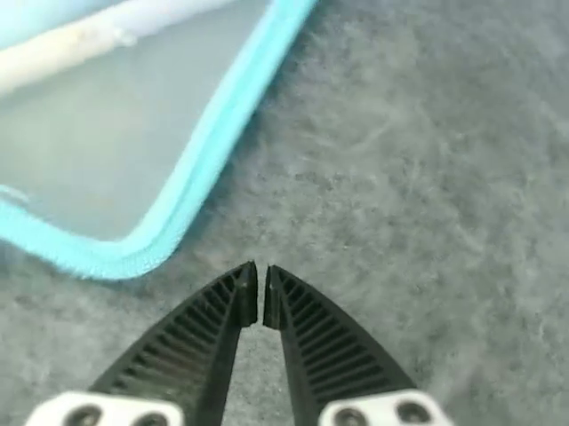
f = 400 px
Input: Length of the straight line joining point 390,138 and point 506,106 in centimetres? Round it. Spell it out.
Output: Six centimetres.
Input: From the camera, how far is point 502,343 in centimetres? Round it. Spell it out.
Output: Seventeen centimetres.
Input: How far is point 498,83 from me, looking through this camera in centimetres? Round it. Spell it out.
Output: Nineteen centimetres.
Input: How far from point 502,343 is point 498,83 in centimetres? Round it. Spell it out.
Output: Twelve centimetres.
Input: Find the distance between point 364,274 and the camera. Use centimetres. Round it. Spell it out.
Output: Seventeen centimetres.
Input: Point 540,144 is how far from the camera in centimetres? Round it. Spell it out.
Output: Eighteen centimetres.
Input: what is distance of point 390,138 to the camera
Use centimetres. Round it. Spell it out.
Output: Seventeen centimetres.
